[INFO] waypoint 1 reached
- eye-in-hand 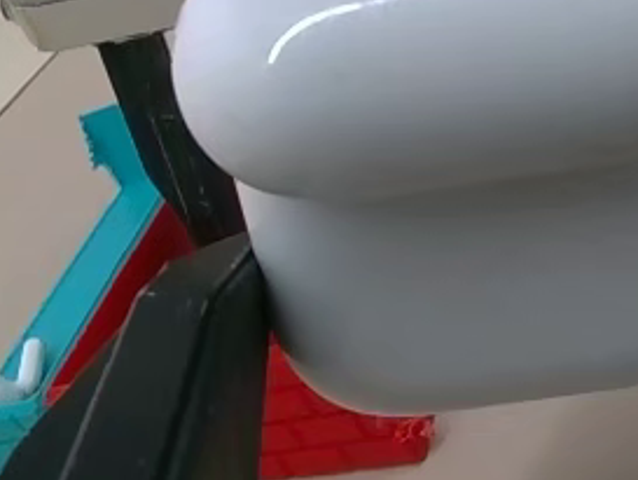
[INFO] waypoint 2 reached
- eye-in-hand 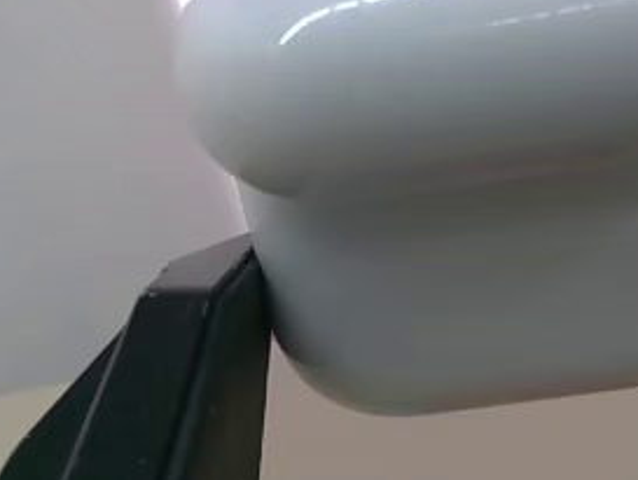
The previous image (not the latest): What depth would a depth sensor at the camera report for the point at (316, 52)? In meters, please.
around 0.071 metres
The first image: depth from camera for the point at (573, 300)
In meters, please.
around 0.086 metres
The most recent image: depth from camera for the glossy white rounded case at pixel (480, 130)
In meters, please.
around 0.072 metres
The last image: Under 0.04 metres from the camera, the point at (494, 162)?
no
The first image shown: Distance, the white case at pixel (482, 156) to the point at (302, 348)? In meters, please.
around 0.030 metres
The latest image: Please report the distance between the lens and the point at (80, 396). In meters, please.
around 0.070 metres
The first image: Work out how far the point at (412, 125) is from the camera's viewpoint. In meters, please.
around 0.072 metres
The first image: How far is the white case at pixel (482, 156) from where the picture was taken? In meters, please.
around 0.073 metres
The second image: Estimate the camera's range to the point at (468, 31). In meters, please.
around 0.068 metres
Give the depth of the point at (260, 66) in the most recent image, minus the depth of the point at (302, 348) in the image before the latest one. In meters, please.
-0.023 metres
